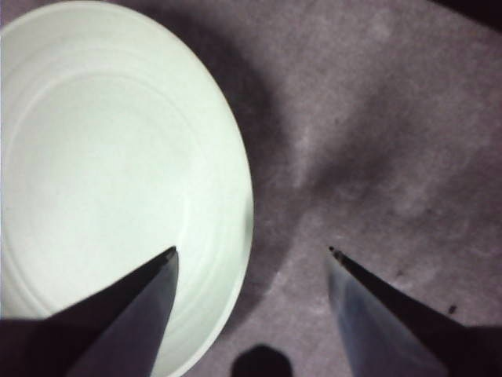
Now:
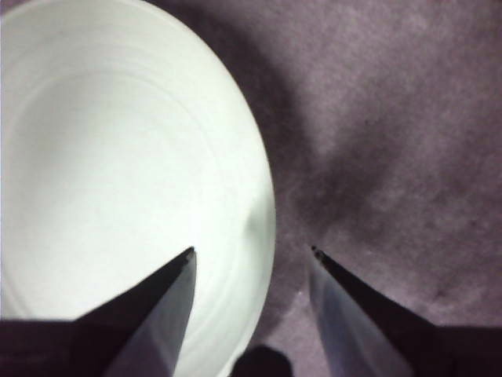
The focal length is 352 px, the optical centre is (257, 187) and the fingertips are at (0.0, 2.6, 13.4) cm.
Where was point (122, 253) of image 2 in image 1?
[120, 238]
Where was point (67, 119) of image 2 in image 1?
[69, 117]
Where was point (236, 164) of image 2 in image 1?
[221, 159]
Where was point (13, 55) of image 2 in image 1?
[19, 59]
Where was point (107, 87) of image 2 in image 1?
[105, 88]
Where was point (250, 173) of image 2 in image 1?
[233, 169]
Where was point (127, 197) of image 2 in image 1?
[124, 188]
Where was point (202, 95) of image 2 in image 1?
[191, 97]
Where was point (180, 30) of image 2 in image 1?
[170, 38]
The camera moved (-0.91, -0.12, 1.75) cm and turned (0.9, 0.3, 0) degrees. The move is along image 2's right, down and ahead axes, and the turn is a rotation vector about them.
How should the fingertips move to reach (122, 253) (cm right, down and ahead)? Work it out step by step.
Match in image 1: (120, 238)
Lens distortion: small
Corrected for the turn = (120, 238) rotated by (-0.9, -0.3, 0) degrees = (118, 244)
Parallax in y = 244 - 253 = -9 px, too small to triangulate
Estimated depth ≈ 18.2 cm
Right of the camera = (x - centre x) · depth / focal length = (122 - 257) · 18.2 / 352 = -7.0 cm
Down from the camera = (y - centre y) · depth / focal length = (253 - 187) · 18.2 / 352 = 3.4 cm
From the fingertips = (right, down, depth) - fingertips = (-7.0, 3.4, 18.2) - (0.0, 2.6, 13.4) = (-7.0, 0.8, 4.8) cm
Would closing now pinch that exact spot? no
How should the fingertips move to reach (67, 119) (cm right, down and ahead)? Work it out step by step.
Match in image 1: (69, 117)
Lens distortion: small
Corrected for the turn = (69, 117) rotated by (-0.9, -0.3, 0) degrees = (67, 123)
Parallax in y = 123 - 119 = 4 px, too small to triangulate
Estimated depth ≈ 18.7 cm
Right of the camera = (x - centre x) · depth / focal length = (67 - 257) · 18.7 / 352 = -10.1 cm
Down from the camera = (y - centre y) · depth / focal length = (119 - 187) · 18.7 / 352 = -3.6 cm
From the fingertips = (right, down, depth) - fingertips = (-10.1, -3.6, 18.7) - (0.0, 2.6, 13.4) = (-10.1, -6.2, 5.3) cm
Would closing now pinch that exact spot? no
